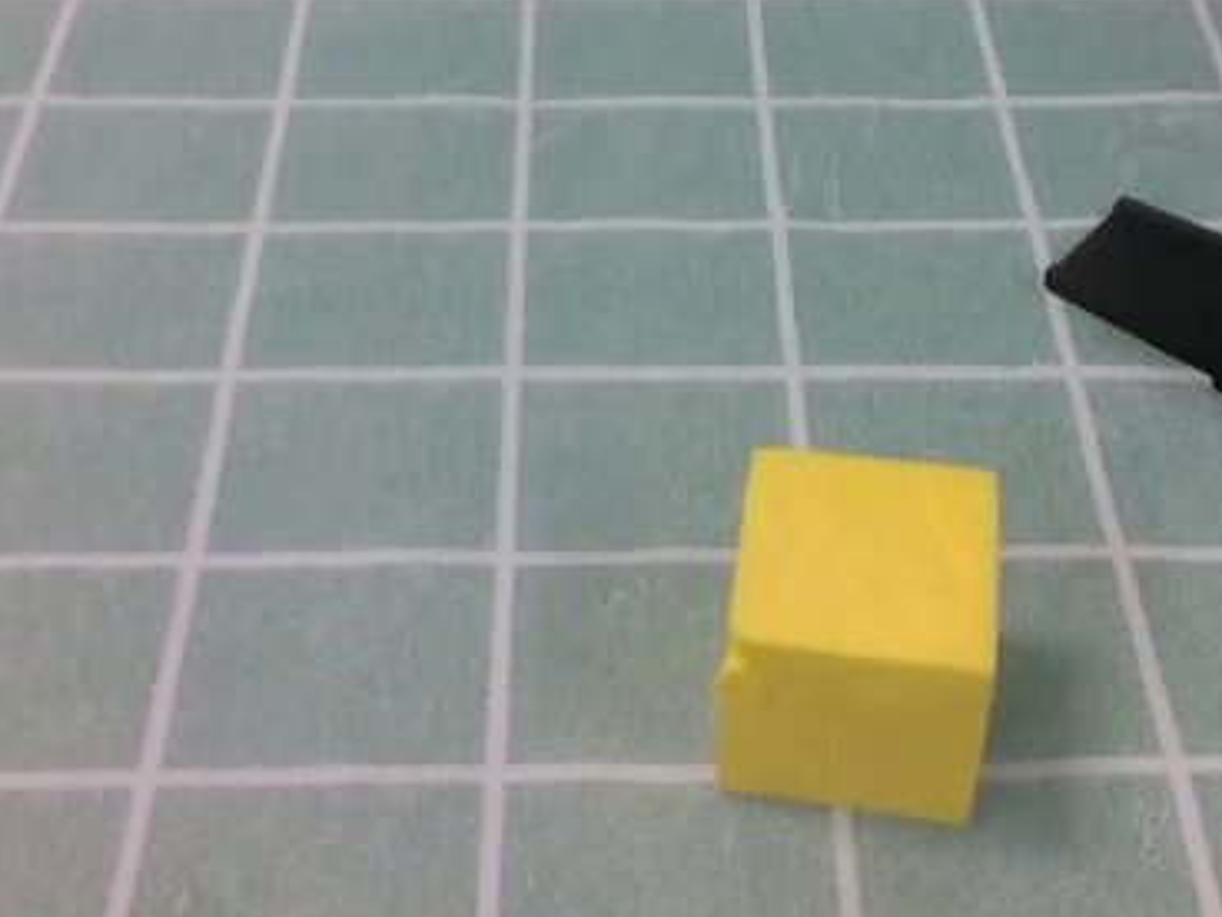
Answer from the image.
End to end, the yellow cube spans about 0.05 m.
From the image, the width of the yellow cube is estimated at 0.03 m.
